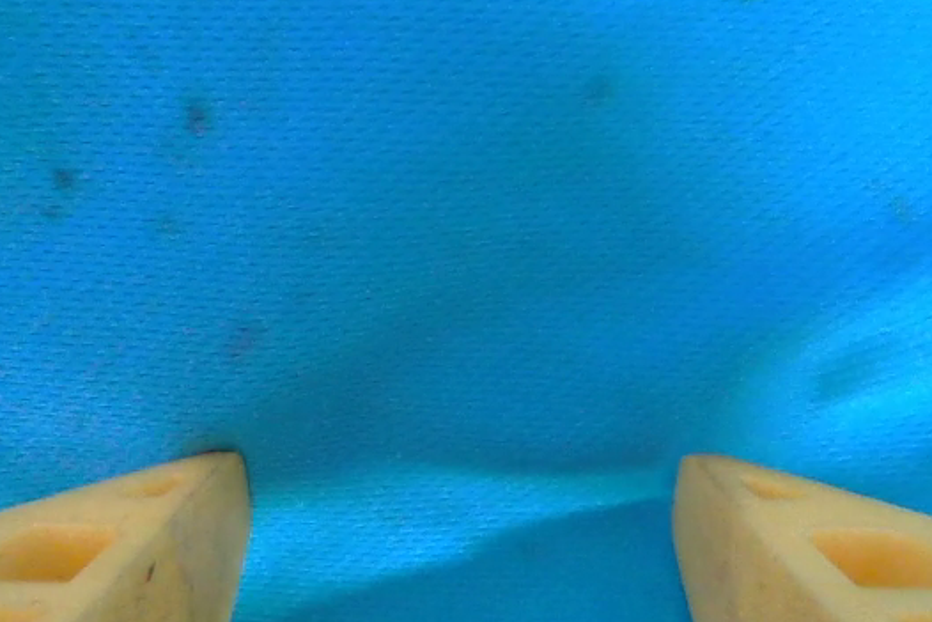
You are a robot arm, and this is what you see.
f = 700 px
the teal-green t-shirt near [452, 158] offset from gripper (L/R)	0.1 cm to the left.
vertical end effector jog to the teal-green t-shirt near [452, 158] in wrist frame	3.9 cm up.
tool tip to the teal-green t-shirt near [452, 158] along axis	0.7 cm.
